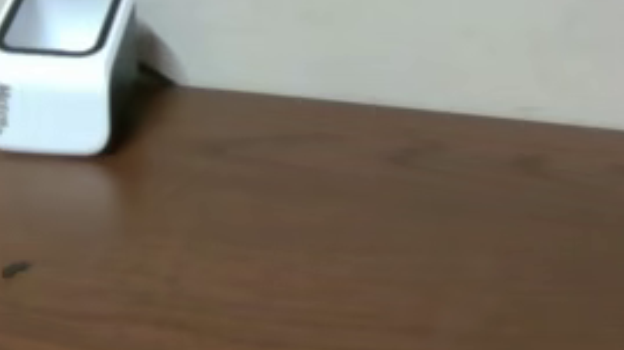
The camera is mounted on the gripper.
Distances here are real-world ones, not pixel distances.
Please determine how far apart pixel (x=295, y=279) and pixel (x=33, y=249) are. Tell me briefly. Taking depth into account, pixel (x=295, y=279) and pixel (x=33, y=249) are 14.4cm apart.
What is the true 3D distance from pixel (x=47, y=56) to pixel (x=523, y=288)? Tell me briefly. The 3D distance between pixel (x=47, y=56) and pixel (x=523, y=288) comes to 32.8cm.
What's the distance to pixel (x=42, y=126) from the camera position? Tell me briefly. The camera sees pixel (x=42, y=126) at a depth of 50.0cm.
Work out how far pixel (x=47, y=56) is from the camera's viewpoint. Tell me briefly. Pixel (x=47, y=56) lies at roughly 49.7cm from the camera.
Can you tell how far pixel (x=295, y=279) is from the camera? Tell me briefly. Looking through the camera, pixel (x=295, y=279) is about 40.4cm away.
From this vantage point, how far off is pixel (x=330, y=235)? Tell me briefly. From the viewpoint of this photo, pixel (x=330, y=235) is 44.3cm away.
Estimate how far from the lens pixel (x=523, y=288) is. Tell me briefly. The camera is separated from pixel (x=523, y=288) by 40.3cm.
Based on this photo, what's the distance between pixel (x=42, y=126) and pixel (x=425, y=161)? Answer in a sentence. The vector from pixel (x=42, y=126) to pixel (x=425, y=161) has a length of 25.7cm.
